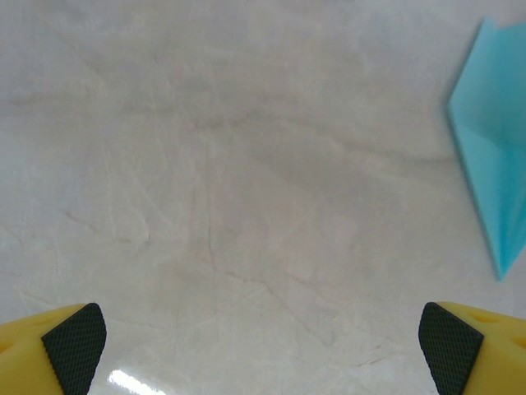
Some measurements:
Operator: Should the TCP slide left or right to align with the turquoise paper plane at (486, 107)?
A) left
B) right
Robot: B) right
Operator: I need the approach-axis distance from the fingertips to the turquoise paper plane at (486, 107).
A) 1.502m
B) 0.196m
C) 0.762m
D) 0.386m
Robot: B) 0.196m
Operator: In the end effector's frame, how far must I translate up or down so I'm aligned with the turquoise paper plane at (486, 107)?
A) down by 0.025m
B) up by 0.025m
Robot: B) up by 0.025m
